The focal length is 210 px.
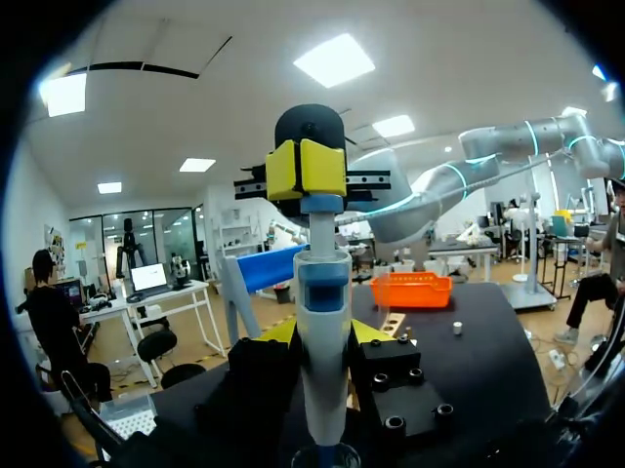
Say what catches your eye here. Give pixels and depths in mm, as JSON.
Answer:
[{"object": "orange bin", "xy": [410, 289], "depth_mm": 633}, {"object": "stopper", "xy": [456, 329], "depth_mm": 413}]

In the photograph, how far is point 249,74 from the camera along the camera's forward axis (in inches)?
55.21

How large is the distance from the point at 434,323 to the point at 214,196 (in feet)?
16.940

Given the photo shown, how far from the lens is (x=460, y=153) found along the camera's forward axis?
3.803 m

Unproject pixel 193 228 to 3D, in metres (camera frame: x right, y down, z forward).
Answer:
(-3.708, -0.444, 5.167)

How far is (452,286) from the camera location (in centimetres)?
75.3

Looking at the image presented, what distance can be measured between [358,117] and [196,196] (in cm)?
485.2

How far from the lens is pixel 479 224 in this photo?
12.951ft

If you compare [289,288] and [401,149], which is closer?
[289,288]

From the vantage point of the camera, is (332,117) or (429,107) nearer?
(332,117)

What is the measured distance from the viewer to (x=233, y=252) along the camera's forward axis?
4662mm

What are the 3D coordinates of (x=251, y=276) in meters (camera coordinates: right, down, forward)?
(-0.129, 0.059, 0.359)

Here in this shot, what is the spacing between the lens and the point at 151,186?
341.5 centimetres

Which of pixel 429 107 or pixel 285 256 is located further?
pixel 429 107

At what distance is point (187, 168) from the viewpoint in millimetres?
3101

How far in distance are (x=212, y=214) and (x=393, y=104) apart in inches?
171.67

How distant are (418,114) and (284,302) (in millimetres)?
3635

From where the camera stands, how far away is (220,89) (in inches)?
58.54
